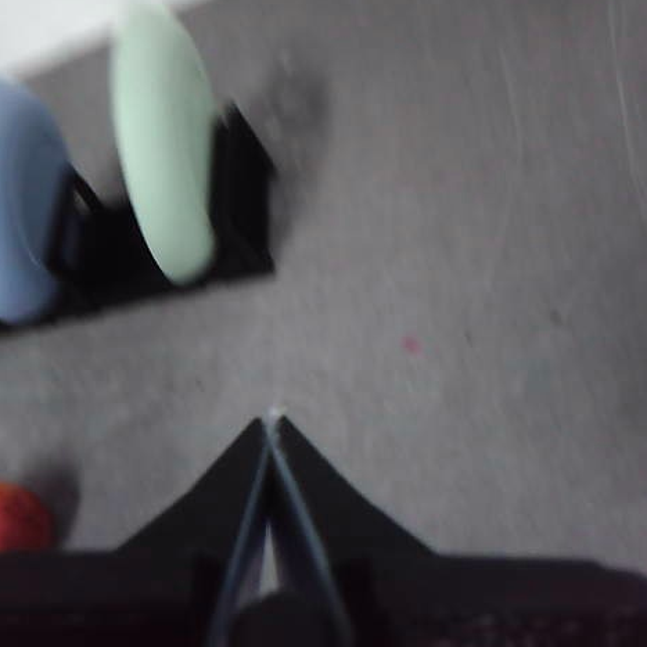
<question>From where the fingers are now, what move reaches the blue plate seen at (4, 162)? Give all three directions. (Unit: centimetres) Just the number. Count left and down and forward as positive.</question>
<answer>18.0, -1.4, 31.7</answer>
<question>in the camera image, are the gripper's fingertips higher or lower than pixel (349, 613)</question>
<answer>higher</answer>
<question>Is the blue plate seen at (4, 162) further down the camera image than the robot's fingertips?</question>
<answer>no</answer>
